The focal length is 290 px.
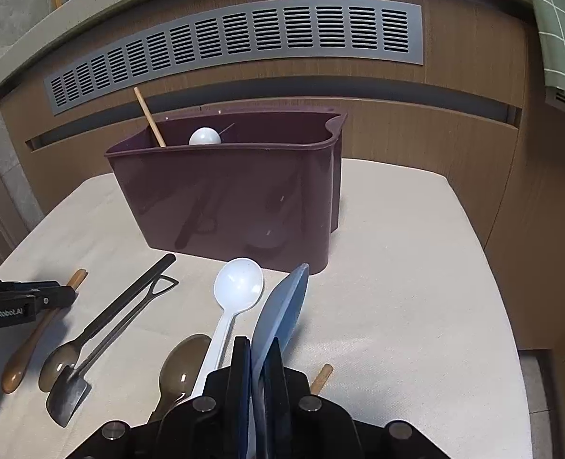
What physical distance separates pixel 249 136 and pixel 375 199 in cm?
14.7

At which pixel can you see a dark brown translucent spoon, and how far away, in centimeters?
(182,367), 16.1 centimeters

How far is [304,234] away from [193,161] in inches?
3.49

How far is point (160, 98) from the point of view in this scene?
37.2 cm

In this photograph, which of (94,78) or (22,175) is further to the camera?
(22,175)

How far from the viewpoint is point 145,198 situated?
223mm

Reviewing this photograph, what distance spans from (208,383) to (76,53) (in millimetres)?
516

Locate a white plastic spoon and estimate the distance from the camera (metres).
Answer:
[235,290], 0.180 metres

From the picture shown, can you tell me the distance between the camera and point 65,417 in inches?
4.89

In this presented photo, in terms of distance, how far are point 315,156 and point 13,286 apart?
0.268 metres

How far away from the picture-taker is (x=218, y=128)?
0.247m

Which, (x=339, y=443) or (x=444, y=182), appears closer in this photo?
(x=339, y=443)

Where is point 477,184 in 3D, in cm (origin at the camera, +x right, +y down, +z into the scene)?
(27.7, -7.3, 34.8)

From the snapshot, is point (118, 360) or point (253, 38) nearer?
point (118, 360)

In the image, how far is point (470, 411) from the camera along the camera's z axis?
4.78 inches

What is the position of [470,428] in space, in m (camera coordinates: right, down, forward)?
(0.112, 0.106, 0.113)

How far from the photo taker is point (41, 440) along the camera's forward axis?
0.106 meters

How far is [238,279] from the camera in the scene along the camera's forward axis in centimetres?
18.6

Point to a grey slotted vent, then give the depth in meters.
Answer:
(239,42), 0.310 meters

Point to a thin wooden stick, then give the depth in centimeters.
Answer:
[149, 116], 25.7 centimeters

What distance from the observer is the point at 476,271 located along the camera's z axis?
21.1 centimetres

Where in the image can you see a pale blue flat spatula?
(283, 309)

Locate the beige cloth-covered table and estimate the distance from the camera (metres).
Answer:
[411,309], 0.187 metres
